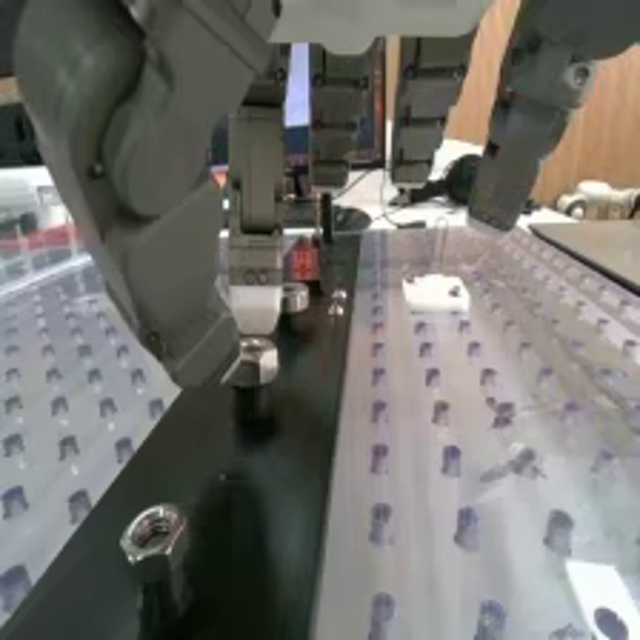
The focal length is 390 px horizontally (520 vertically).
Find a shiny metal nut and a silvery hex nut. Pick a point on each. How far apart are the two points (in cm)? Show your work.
Shiny metal nut: at (295, 295), depth ≈ 20.8 cm
Silvery hex nut: at (155, 544), depth ≈ 8.4 cm
Offset across the image ≈ 5.1 cm
Depth offset = 20.8 - 8.4 = 12.4 cm
Straight-line distance = sqrt(offset across the image^2 + depth offset^2) = sqrt(5.1^2 + 12.4^2) = 13.4 cm
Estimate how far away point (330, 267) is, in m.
0.31
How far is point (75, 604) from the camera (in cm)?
9.0
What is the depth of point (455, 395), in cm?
16.3
